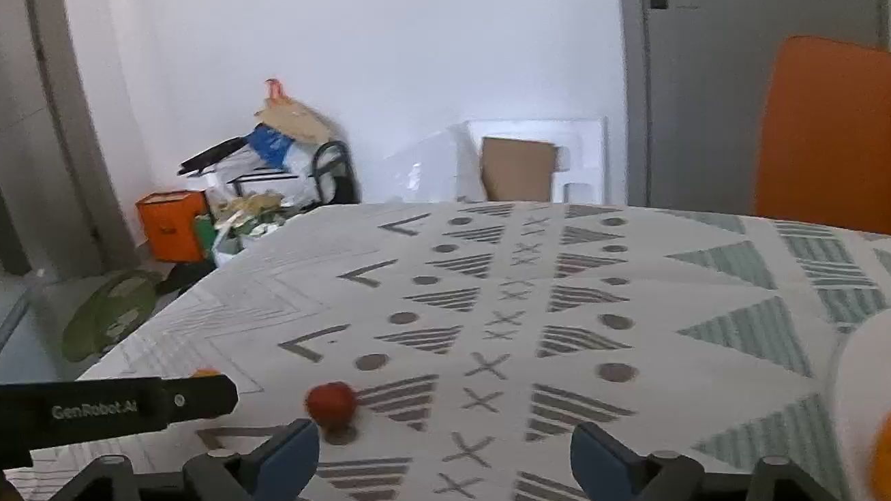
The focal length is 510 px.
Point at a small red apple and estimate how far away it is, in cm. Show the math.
Position in the image: (331, 404)
Endpoints: (305, 406), (356, 406)
Size in pixels = 356 - 305 = 51 px
True size ≈ 2.4 cm
Distance = focal length * true size / size in pixels = 510 * 2.4 / 51 = 24.0 cm
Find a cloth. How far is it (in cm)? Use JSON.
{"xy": [482, 330], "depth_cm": 28.3}
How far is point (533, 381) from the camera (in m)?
0.24
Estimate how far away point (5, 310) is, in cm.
105.4
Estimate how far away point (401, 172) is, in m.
1.61
